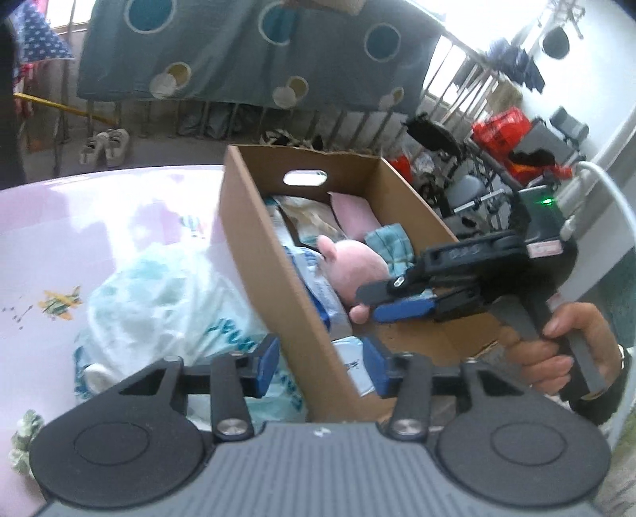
1. Find the real distance, not the image one, between the pink printed sheet located at (80, 223) and the spot at pixel (536, 308). Report lengths in m. Reply in plain English.
Straight-line distance, the pink printed sheet located at (80, 223) to the spot at pixel (536, 308): 0.563 m.
